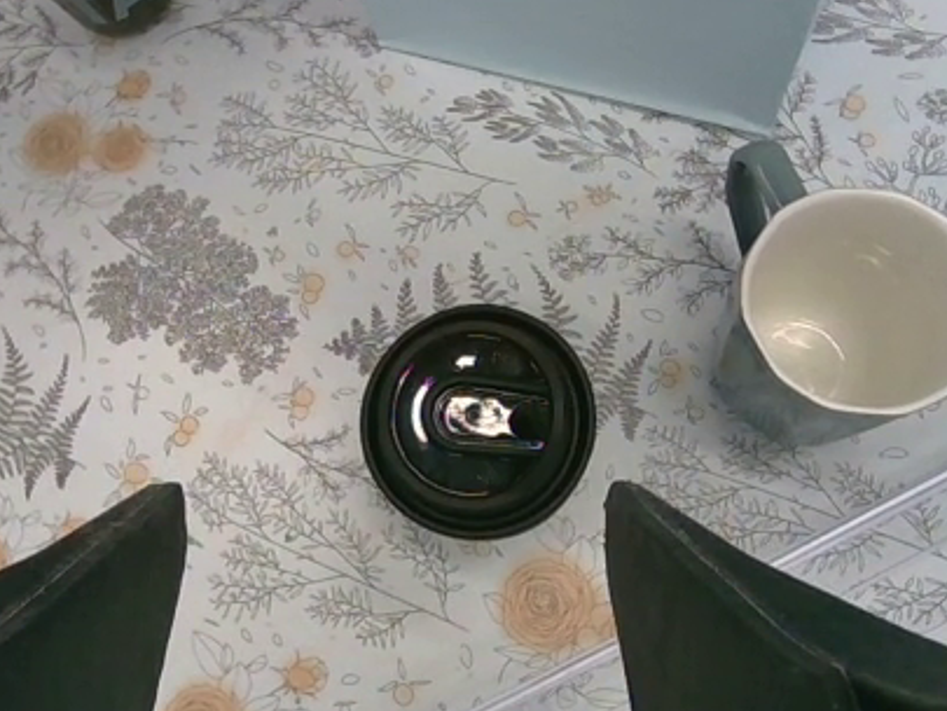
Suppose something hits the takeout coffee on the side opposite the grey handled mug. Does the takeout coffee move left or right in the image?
right

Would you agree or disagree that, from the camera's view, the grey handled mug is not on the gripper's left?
agree

